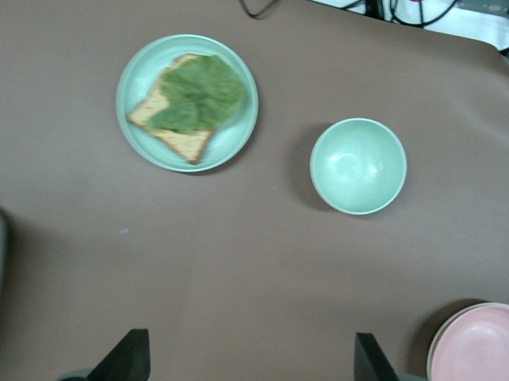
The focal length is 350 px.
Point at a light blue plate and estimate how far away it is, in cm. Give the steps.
Pixel: (144, 67)
Opposite edges: (116, 102), (257, 102)
Span in the image = 257 - 116 = 141 px
Actual span ~ 20.5 cm
Distance = focal length * actual span / span in the image = 350 * 20.5 / 141 = 50.9 cm
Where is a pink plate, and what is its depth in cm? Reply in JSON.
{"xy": [490, 350], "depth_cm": 54.1}
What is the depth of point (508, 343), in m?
0.541
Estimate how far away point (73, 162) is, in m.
0.522
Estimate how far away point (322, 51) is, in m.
0.536
